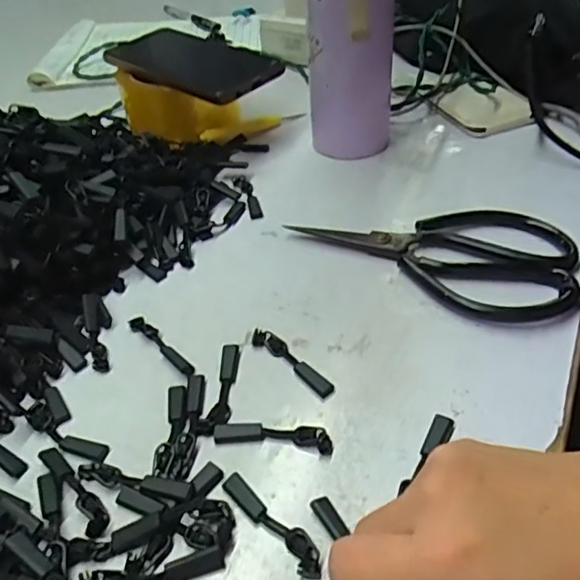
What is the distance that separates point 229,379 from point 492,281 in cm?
17.0

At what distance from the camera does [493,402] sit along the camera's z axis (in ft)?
0.94

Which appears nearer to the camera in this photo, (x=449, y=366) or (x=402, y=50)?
(x=449, y=366)

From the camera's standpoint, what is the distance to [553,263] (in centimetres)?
34.5

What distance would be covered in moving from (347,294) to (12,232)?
0.20 metres

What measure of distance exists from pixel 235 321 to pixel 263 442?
0.280 feet

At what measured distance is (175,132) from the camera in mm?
495

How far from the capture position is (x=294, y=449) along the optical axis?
27.4cm

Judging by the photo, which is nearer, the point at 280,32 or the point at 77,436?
the point at 77,436

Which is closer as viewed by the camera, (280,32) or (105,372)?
(105,372)

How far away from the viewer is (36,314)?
32.5cm

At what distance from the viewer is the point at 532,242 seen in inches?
14.45

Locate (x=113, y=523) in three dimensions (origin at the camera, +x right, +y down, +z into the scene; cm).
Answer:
(-7.8, 10.4, 25.4)

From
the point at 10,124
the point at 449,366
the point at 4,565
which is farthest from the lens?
the point at 10,124

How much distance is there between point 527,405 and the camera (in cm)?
28.4

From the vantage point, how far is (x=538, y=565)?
0.17 m

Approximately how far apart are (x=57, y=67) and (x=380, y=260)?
46.5 cm

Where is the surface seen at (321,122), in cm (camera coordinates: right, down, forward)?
(2.5, -13.4, 45.7)

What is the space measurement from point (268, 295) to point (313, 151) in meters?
0.18

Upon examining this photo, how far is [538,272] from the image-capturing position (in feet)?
1.13

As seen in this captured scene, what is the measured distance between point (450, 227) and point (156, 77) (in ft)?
0.90

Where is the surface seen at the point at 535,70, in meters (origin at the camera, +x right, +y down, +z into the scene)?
(0.206, -0.184, 0.480)

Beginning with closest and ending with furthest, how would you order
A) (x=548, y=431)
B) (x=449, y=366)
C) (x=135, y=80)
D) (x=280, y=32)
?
1. (x=548, y=431)
2. (x=449, y=366)
3. (x=135, y=80)
4. (x=280, y=32)
